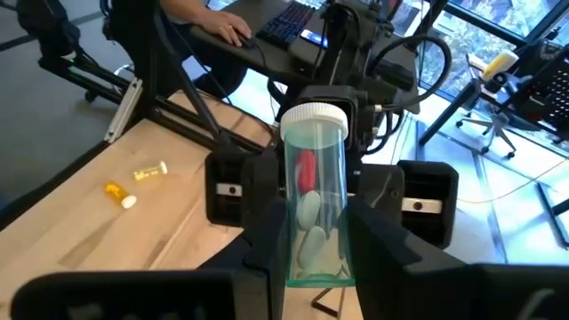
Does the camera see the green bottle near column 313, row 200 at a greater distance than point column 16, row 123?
No
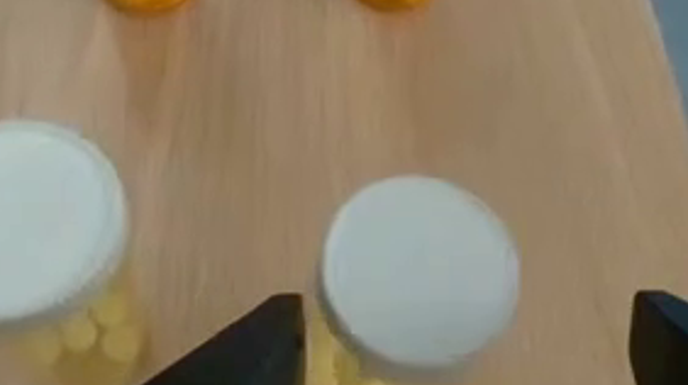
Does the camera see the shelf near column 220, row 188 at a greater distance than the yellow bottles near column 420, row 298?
Yes
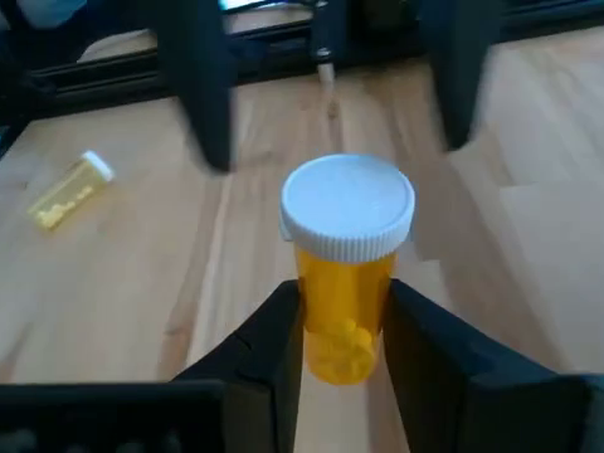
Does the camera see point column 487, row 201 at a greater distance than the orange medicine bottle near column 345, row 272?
Yes
